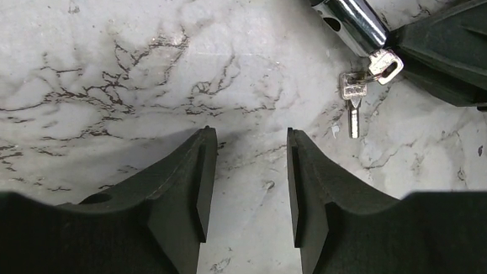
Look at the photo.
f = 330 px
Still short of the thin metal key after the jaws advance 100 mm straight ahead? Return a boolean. false
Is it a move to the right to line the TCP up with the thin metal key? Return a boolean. true
